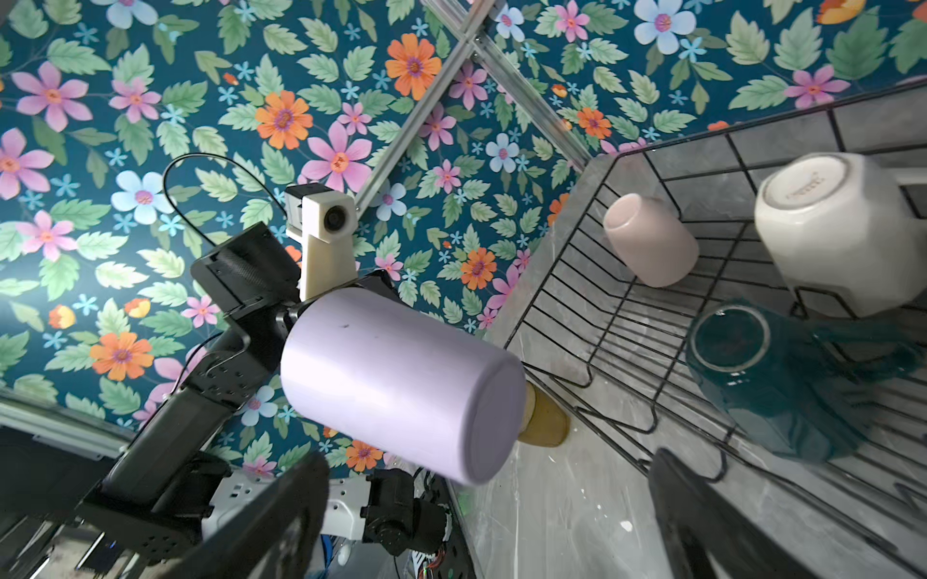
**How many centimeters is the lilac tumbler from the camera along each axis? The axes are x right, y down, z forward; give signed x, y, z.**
(-4.8, 4.4, 16.6)

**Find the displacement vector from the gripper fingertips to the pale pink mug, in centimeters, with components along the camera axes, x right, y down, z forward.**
(21.0, -9.3, 29.3)

